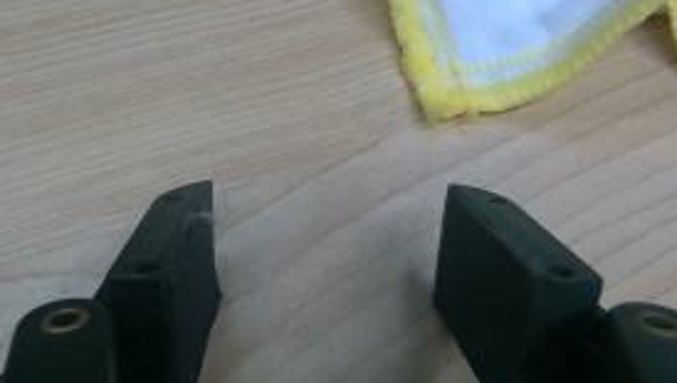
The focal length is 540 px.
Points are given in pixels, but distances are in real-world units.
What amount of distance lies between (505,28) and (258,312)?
94 millimetres

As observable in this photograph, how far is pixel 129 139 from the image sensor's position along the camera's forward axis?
0.12m

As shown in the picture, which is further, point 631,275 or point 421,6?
point 421,6

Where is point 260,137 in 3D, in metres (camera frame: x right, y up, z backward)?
(-0.019, 0.013, -0.127)

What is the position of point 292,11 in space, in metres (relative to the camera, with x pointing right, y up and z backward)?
(-0.013, 0.050, -0.150)

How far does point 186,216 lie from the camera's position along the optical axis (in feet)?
0.27

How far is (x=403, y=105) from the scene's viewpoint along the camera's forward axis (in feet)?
0.45

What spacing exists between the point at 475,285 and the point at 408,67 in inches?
2.86

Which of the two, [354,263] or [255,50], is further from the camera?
[255,50]

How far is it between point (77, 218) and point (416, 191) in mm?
75

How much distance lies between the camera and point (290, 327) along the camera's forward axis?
104 mm

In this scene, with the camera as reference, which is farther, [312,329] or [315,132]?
[315,132]

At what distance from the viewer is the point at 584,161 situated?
132mm

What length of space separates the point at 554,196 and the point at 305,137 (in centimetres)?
5.8

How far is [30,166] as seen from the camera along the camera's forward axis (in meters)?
0.12

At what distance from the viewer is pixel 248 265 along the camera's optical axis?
0.11m

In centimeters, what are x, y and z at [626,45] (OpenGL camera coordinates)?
(7.7, 3.9, -15.4)

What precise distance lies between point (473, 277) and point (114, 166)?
8.2cm

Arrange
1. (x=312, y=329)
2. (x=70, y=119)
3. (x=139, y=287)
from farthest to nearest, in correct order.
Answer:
(x=70, y=119) → (x=312, y=329) → (x=139, y=287)

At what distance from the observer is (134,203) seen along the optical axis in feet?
0.38

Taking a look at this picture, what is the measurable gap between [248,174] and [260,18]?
51 mm

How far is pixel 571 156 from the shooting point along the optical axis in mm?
132

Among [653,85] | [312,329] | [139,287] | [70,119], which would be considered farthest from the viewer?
[653,85]
